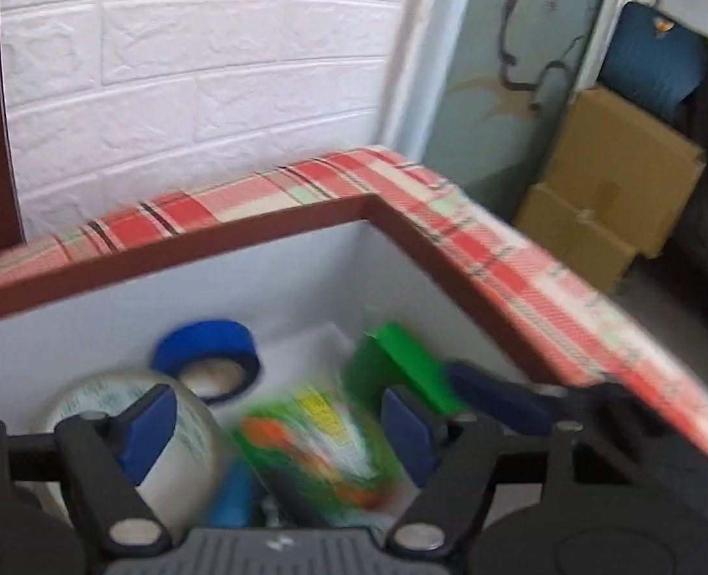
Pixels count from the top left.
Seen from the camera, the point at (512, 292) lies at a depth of 16 in.
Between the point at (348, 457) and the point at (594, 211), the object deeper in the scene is the point at (594, 211).
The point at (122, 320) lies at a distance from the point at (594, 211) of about 47 in.
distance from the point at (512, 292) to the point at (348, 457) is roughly 10 in
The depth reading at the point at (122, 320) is 8 in.
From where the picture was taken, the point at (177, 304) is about 8 in away.
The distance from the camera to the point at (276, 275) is 10 in.
